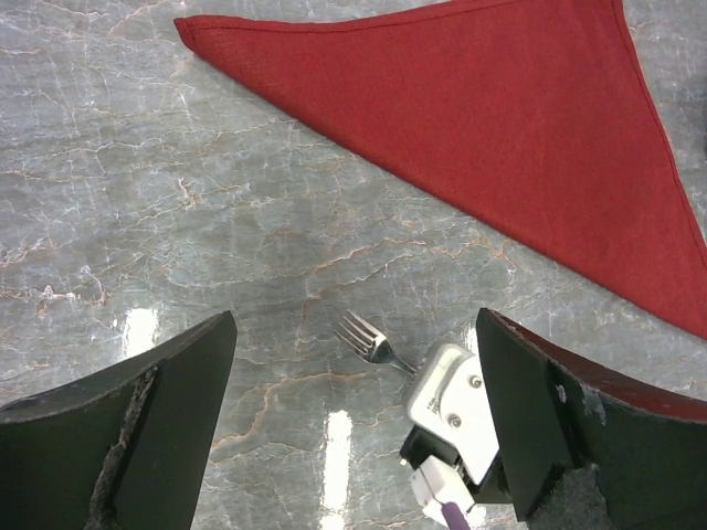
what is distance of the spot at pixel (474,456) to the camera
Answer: 187mm.
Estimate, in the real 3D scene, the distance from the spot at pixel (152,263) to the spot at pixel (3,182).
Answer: 104mm.
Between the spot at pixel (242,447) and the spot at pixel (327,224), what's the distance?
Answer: 180mm.
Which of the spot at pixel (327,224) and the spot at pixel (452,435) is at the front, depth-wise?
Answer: The spot at pixel (452,435).
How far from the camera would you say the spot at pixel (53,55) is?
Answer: 296mm.
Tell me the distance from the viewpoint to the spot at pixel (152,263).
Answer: 304mm.
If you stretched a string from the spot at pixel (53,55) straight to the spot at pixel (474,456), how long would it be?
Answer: 363mm.
